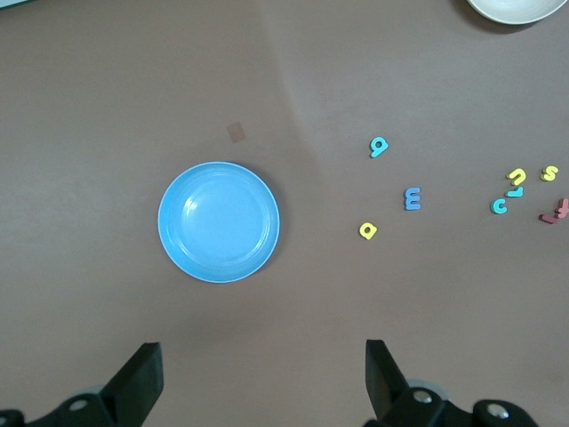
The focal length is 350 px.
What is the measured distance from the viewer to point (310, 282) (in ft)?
1.949

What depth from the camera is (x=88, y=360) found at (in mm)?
607

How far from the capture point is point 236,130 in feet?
1.862

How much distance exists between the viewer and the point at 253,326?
1.974 ft

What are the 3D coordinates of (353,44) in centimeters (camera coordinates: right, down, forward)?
(10.7, -27.9, 55.4)

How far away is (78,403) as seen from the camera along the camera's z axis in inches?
4.06

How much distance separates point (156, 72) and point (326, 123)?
290 millimetres

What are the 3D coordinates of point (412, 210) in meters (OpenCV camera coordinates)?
(0.213, -0.012, 0.582)

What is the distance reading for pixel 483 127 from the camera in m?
0.568

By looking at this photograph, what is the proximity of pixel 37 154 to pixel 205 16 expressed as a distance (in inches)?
14.15

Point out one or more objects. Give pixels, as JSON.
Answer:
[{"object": "cream plate", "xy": [516, 10]}]

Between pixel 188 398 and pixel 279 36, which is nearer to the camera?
pixel 279 36

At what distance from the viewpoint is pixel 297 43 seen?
21.78 inches

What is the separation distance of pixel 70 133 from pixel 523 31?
0.758 m

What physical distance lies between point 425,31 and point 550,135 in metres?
0.272

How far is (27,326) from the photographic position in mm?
600

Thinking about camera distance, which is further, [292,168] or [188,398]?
[188,398]
